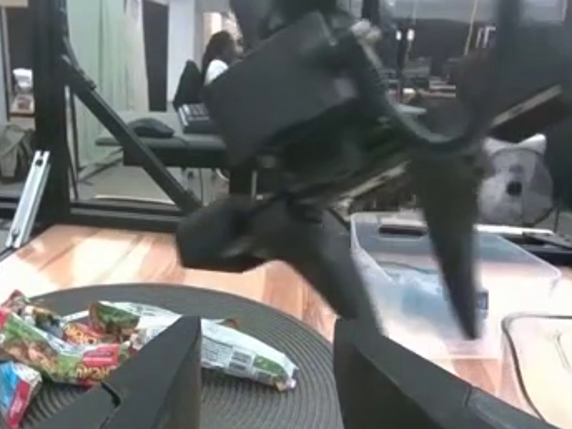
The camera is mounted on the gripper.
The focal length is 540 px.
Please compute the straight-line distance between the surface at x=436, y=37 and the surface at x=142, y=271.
approx. 3445 mm
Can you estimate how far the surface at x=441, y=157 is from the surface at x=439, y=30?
approx. 3715 mm
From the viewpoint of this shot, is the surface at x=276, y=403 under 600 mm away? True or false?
true
